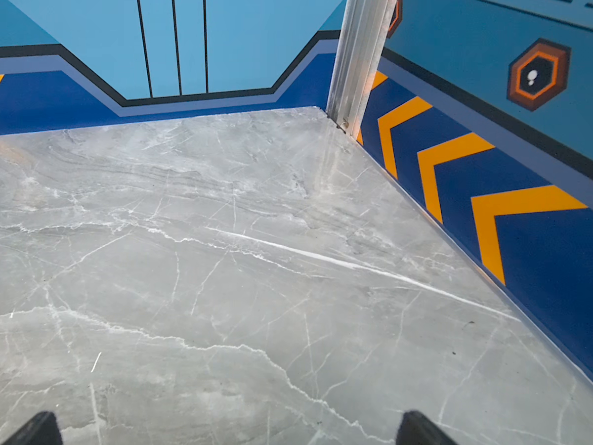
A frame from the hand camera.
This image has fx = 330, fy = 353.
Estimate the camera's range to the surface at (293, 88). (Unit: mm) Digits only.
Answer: 485
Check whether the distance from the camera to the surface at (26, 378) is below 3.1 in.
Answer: no
